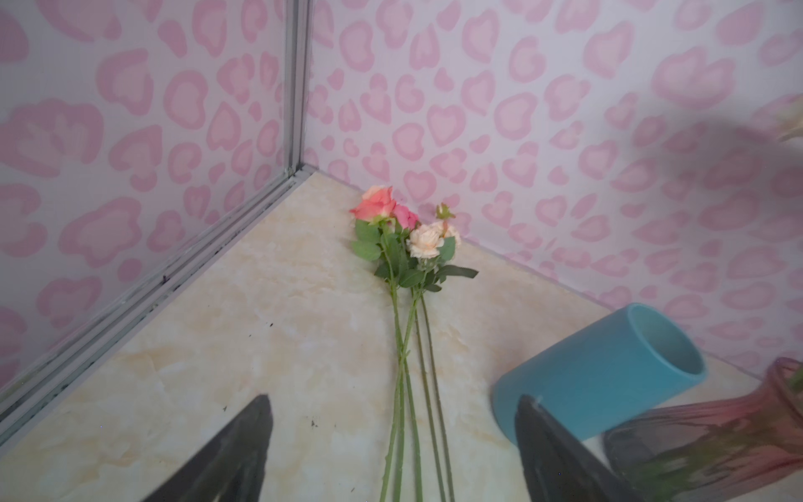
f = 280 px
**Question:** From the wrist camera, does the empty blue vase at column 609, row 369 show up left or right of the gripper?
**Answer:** Right.

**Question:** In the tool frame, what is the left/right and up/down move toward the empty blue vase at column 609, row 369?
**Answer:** 20.2 cm to the right and 11.8 cm down.

